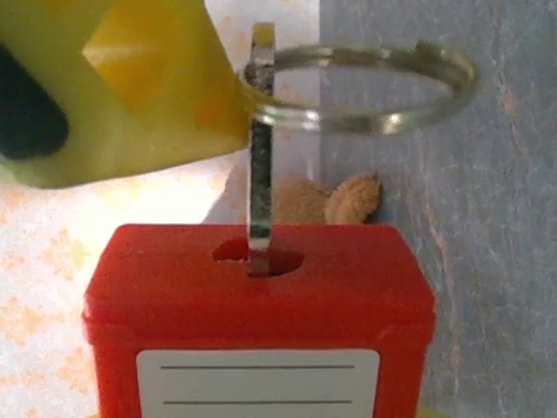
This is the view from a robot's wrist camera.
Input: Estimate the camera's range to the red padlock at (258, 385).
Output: 6.3 centimeters
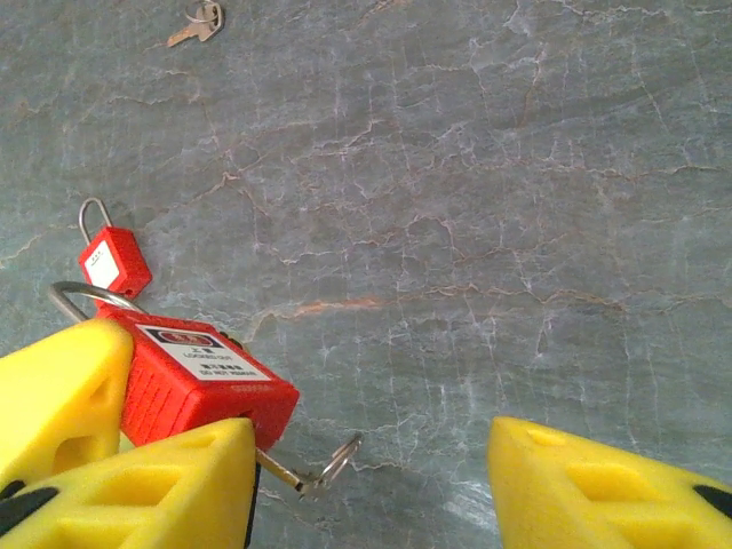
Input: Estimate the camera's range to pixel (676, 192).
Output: 17.8 centimeters
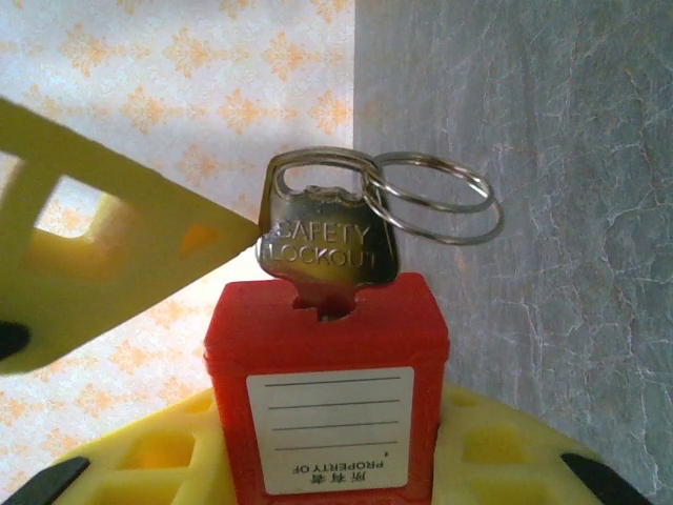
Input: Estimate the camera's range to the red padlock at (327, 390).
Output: 6.6 centimeters
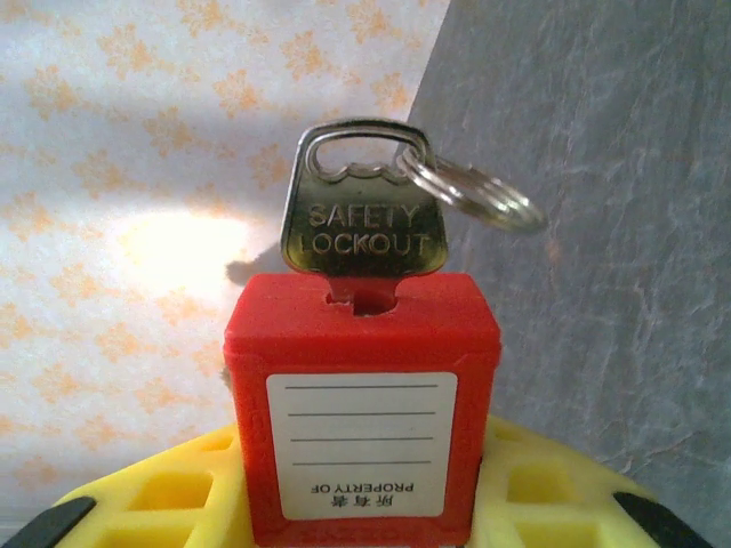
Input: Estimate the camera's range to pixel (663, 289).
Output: 25.0 centimeters
